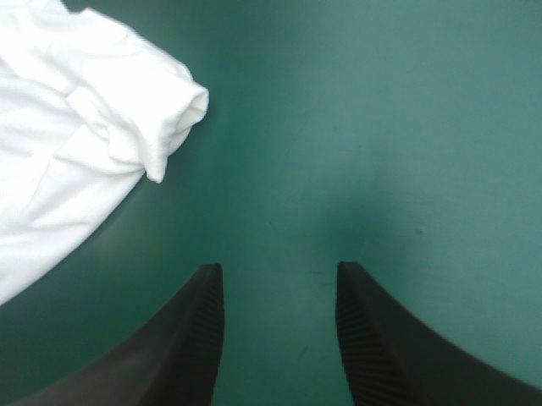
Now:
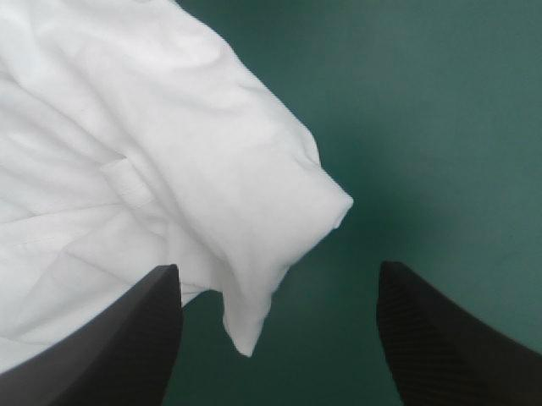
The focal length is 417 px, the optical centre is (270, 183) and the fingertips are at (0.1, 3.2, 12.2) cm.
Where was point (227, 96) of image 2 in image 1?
[129, 49]
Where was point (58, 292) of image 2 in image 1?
[51, 185]
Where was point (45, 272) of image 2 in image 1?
[42, 175]
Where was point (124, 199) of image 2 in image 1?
[80, 115]
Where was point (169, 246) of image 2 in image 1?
[111, 142]
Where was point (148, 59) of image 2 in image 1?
[85, 42]
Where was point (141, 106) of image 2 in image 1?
[82, 61]
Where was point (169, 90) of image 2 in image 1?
[97, 53]
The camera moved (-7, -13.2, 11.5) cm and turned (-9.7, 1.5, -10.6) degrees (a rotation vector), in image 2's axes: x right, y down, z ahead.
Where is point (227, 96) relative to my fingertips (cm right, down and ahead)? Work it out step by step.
In image 1: (129, 49)
Lens distortion: small
With the camera's turn undone = (129, 49) rotated by (9.7, -1.5, 10.6) degrees = (141, -63)
Disparity in y = -63 − 96 = -159 px
Pixels from centre = -63 − 183 = -246 px
Depth = (focal length × move down − pixels from centre × move ahead) / disparity = (417 × (-13.2) − (-246) × 11.5) / (-159) = (-5504.4 − (-2829)) / (-159) = -2675.4 / (-159) = 16.8 cm
Right of the camera = (x − centre x) × depth / focal length = (227 − 270) × 16.8 / 417 = -1.7 cm
Down from the camera = (y − centre y) × depth / focal length = (96 − 183) × 16.8 / 417 = -3.5 cm
From the fingertips = (right, down, depth) − fingertips = (-1.7, -3.5, 16.8) − (0.1, 3.2, 12.2) = (-1.8, -6.7, 4.6) cm
Is that point where the fingertips would close? no
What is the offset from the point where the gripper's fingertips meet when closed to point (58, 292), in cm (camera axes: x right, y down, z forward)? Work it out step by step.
In image 1: (51, 185)
Lens distortion: small
With the camera's turn undone = (51, 185) rotated by (9.7, -1.5, 10.6) degrees = (42, 70)
Disparity in y = 70 − 292 = -222 px
Pixels from centre = 70 − 183 = -113 px
Depth = (focal length × move down − pixels from centre × move ahead) / disparity = (417 × (-13.2) − (-113) × 11.5) / (-222) = (-5504.4 − (-1299.5)) / (-222) = -4204.9 / (-222) = 18.9 cm
Right of the camera = (x − centre x) × depth / focal length = (58 − 270) × 18.9 / 417 = -9.6 cm
Down from the camera = (y − centre y) × depth / focal length = (292 − 183) × 18.9 / 417 = 4.9 cm
From the fingertips = (right, down, depth) − fingertips = (-9.6, 4.9, 18.9) − (0.1, 3.2, 12.2) = (-9.7, 1.7, 6.7) cm
Is that point where the fingertips would close? no
